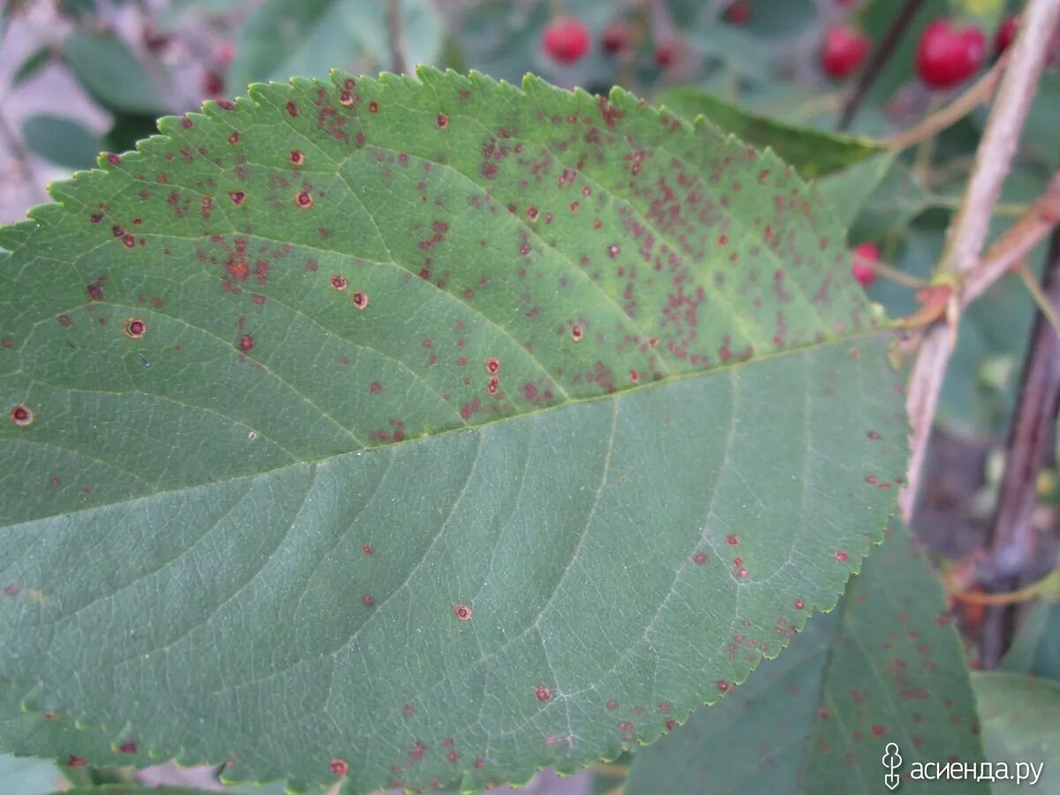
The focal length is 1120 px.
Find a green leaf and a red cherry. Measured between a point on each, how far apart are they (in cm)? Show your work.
Green leaf: pixel (773, 132), depth ≈ 11.2 cm
Red cherry: pixel (949, 54), depth ≈ 17.1 cm
Offset in the image plane ≈ 4.8 cm
Depth offset = 17.1 - 11.2 = 5.9 cm
Total distance = sqrt(offset in the image plane^2 + depth offset^2) = sqrt(4.8^2 + 5.9^2) = 7.6 cm
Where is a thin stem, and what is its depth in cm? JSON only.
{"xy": [950, 110], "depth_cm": 11.0}
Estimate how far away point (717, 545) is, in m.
0.081
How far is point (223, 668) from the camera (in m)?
0.072
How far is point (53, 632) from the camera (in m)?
0.071
